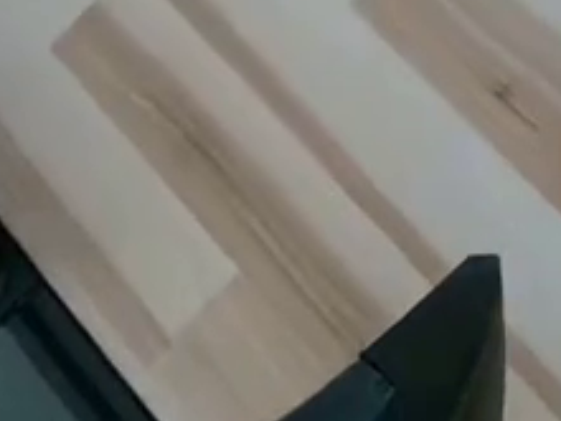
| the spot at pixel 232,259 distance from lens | 29 cm |
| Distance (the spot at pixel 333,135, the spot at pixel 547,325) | 9 cm |
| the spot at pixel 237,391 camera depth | 28 cm |
